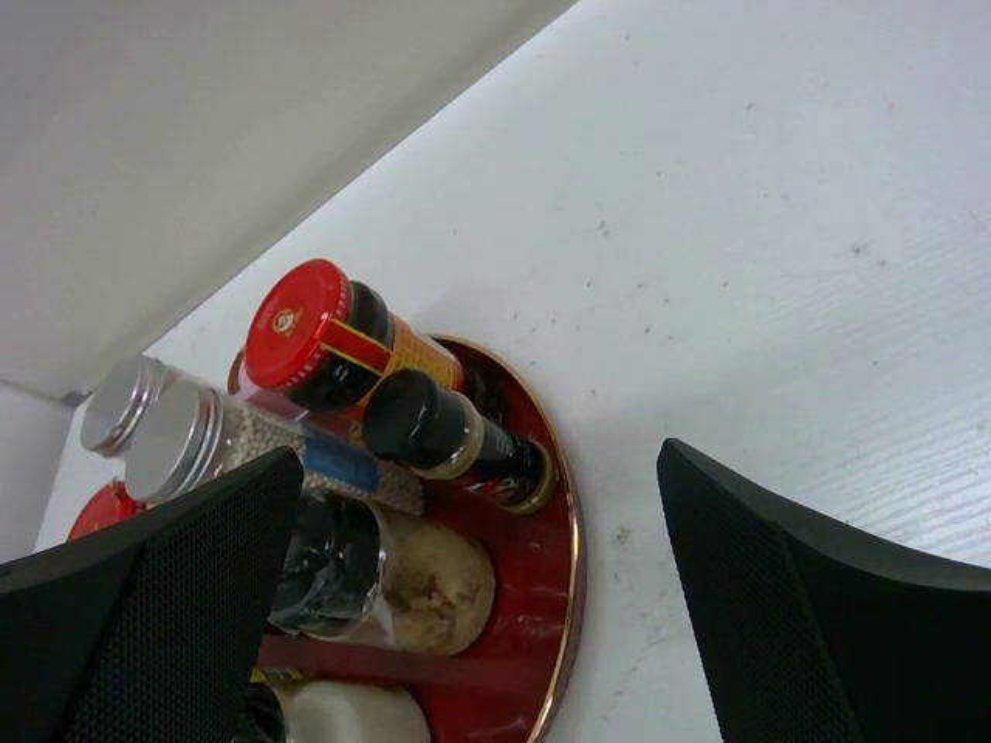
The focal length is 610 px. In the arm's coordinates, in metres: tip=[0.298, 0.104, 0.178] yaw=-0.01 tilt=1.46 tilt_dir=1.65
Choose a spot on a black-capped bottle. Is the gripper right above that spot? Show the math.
Black-capped bottle: pixel (426, 423)
Spot straight below the gripper: (715, 579)
Offset right in the picture: about -0.069 m
Offset up in the picture: about 0.051 m
Picture right, in the arm's axes = (cos(yaw), sin(yaw)) = (cos(-0.01), sin(-0.01)) = (1.000, -0.010)
Picture up, in the arm's axes = (-sin(yaw), cos(yaw)) = (0.010, 1.000)
Move = offset right * picture right + offset up * picture up = -0.069 * (1.000, -0.010) + 0.051 * (0.010, 1.000) = (-0.068, 0.052) m
Target = tip + move = (0.298, 0.104) + (-0.068, 0.052) = (0.230, 0.156) m
Distance to move = sqrt((-0.068)^2 + 0.052^2) = 0.086 m
Lined up (within 0.02 m)? 0.086 >= 0.02, so no
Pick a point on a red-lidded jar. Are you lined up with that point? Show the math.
Red-lidded jar: pixel (312, 332)
Spot straight below the gripper: (715, 579)
Offset right in the picture: about -0.105 m
Offset up in the picture: about 0.093 m
Picture right, in the arm's axes = (cos(yaw), sin(yaw)) = (cos(-0.01), sin(-0.01)) = (1.000, -0.010)
Picture up, in the arm's axes = (-sin(yaw), cos(yaw)) = (0.010, 1.000)
Move = offset right * picture right + offset up * picture up = -0.105 * (1.000, -0.010) + 0.093 * (0.010, 1.000) = (-0.104, 0.094) m
Target = tip + move = (0.298, 0.104) + (-0.104, 0.094) = (0.194, 0.198) m
Distance to move = sqrt((-0.104)^2 + 0.094^2) = 0.140 m
Lined up (within 0.02 m)? 0.140 >= 0.02, so no
